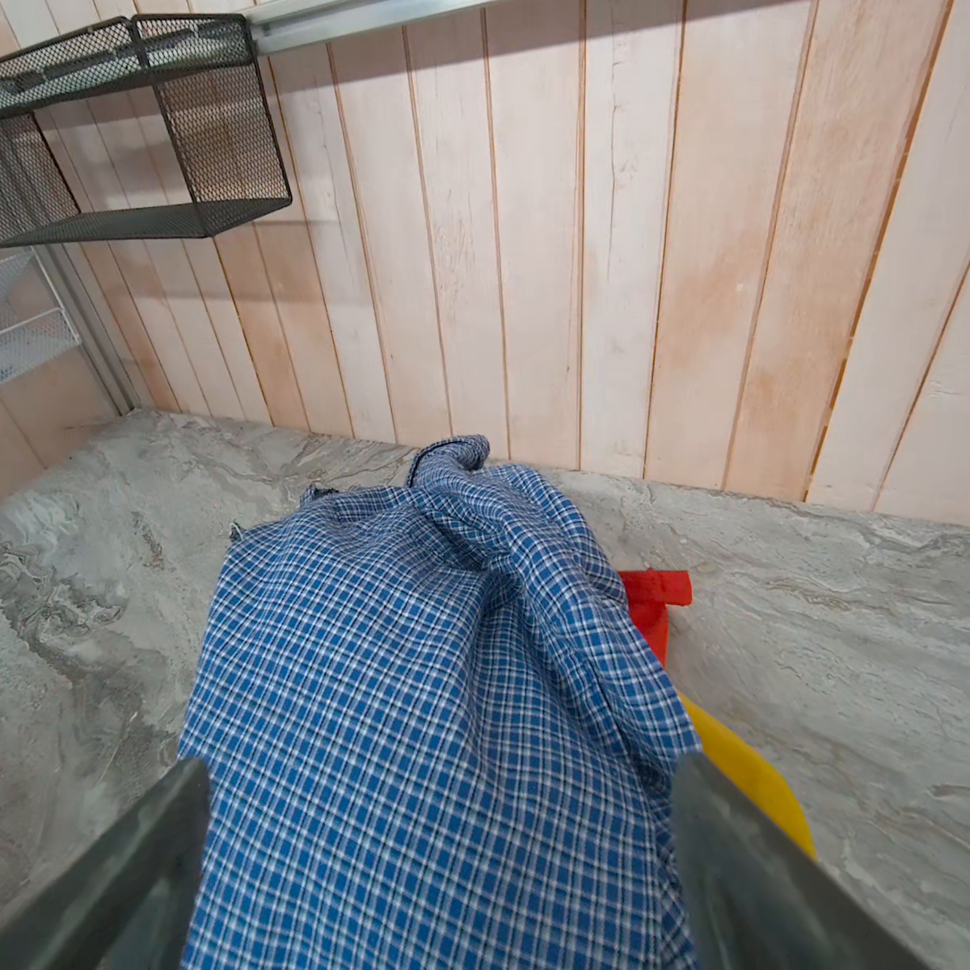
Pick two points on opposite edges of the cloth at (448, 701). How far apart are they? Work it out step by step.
Physical size ≈ 18.1 cm
Opposite edges: (189, 703), (678, 701)
Size in pixels = √((678 − 189)² + (703 − 701)²) = 489 px
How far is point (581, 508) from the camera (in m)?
0.495
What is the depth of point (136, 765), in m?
0.370
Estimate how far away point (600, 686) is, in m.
0.208
